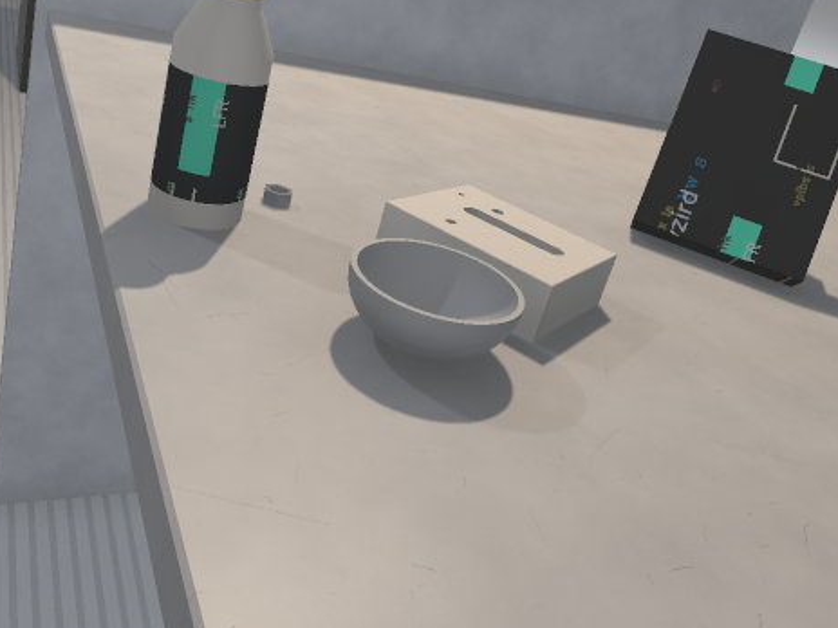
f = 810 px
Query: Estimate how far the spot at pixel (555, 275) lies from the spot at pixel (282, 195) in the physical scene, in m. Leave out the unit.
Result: 0.174
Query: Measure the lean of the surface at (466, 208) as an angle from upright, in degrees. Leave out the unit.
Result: 84
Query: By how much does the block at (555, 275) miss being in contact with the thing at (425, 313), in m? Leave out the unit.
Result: 0.013
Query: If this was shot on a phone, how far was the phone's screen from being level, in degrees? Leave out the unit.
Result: 64
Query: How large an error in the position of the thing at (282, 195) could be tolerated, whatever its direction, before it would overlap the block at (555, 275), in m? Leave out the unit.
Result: 0.067
